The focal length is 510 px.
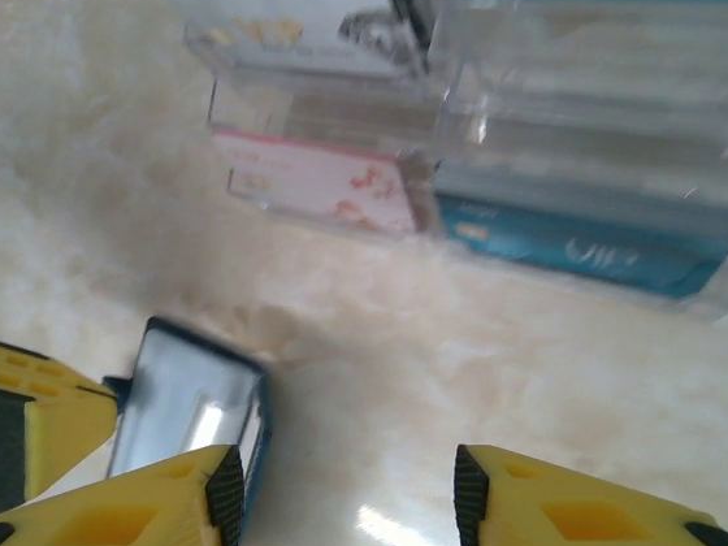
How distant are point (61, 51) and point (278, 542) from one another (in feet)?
1.10

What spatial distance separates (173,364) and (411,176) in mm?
162

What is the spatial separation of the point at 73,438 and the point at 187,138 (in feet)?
0.56

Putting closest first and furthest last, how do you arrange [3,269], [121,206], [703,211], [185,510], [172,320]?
[185,510]
[703,211]
[172,320]
[121,206]
[3,269]

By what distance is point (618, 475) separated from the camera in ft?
0.62

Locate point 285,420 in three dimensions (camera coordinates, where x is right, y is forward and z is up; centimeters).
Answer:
(-3.8, 24.7, -7.2)

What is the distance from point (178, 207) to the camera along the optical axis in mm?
284

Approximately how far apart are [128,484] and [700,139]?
0.21 meters

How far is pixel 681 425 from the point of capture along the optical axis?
18.3 cm

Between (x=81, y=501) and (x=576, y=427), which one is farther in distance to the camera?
(x=576, y=427)

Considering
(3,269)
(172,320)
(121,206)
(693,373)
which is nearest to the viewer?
(693,373)

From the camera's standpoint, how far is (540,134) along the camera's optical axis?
0.689ft

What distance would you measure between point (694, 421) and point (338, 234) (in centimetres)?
15.9

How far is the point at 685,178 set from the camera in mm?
188

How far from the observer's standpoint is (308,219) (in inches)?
9.84

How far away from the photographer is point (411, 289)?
0.23 meters

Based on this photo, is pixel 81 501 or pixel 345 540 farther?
pixel 345 540

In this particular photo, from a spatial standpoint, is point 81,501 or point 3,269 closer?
point 81,501

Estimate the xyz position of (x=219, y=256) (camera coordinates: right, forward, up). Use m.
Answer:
(-0.077, 0.270, 0.009)

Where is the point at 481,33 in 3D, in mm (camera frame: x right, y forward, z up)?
(51, 222, 104)

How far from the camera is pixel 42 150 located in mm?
336

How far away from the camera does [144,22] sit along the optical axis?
1.002 feet

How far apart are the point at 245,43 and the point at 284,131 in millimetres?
78
